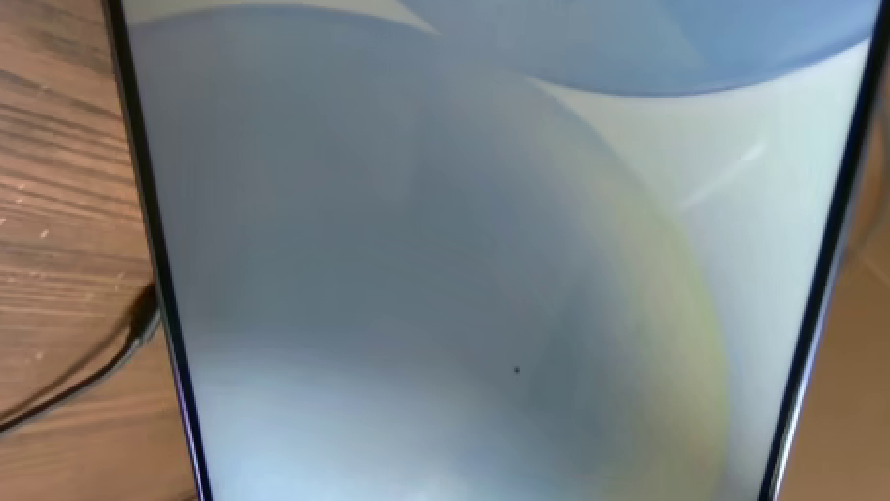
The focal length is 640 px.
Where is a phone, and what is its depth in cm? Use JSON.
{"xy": [497, 175], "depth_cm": 6.6}
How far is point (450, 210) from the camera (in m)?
0.068
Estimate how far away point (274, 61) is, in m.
0.063
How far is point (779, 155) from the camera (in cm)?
6.4
